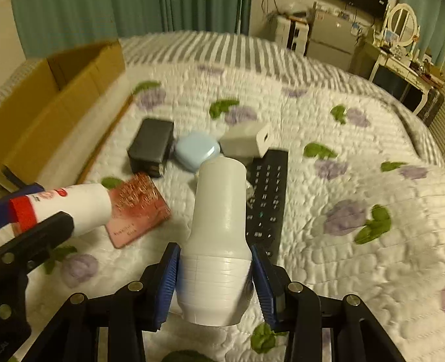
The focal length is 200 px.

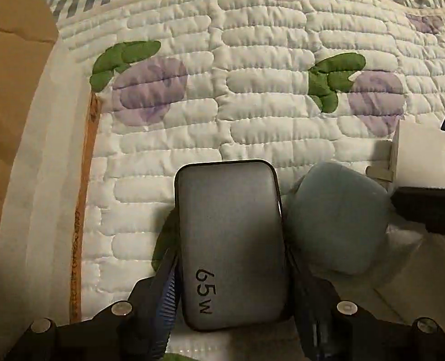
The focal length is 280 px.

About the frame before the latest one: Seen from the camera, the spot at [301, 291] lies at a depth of 6.8 centimetres.
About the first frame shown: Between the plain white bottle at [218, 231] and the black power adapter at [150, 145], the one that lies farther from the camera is the black power adapter.
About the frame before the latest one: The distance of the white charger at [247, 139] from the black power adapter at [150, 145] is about 10.9 centimetres.
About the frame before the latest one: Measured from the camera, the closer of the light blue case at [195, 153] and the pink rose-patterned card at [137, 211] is the pink rose-patterned card.
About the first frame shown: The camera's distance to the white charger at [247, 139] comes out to 22.0 centimetres.
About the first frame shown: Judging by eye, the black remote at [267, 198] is 19.9 centimetres from the camera.
